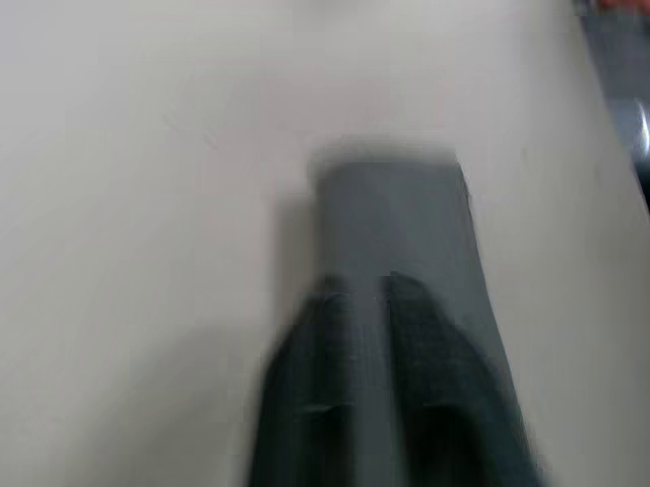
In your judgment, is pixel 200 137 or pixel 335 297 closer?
pixel 335 297

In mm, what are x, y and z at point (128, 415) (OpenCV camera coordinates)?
(-56, 48, 111)

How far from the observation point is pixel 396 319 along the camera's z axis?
7.6 centimetres

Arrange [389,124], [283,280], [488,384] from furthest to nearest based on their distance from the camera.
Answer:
[389,124] → [283,280] → [488,384]

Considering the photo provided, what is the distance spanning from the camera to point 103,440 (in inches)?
4.26

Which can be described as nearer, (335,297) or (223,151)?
(335,297)

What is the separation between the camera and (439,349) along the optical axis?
2.64 inches

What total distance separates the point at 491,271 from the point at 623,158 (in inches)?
4.41

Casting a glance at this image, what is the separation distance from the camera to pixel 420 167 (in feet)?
0.493

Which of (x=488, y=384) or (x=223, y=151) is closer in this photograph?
(x=488, y=384)

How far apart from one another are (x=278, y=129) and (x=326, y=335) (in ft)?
0.377

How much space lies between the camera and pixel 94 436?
0.109 metres

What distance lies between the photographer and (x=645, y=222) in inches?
7.22

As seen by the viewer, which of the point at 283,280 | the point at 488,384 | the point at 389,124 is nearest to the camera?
the point at 488,384

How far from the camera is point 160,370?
0.117 m

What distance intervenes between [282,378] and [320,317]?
1.4cm

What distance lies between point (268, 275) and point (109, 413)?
6.2cm

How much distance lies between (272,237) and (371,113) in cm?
7.6

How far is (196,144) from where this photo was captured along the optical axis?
15.4 centimetres

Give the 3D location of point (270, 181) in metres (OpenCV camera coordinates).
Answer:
(-0.022, -0.026, 0.153)

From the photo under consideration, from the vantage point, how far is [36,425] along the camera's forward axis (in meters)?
0.108

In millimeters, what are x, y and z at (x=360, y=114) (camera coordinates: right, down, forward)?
(15, -59, 174)

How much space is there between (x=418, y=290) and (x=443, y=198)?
0.250 ft
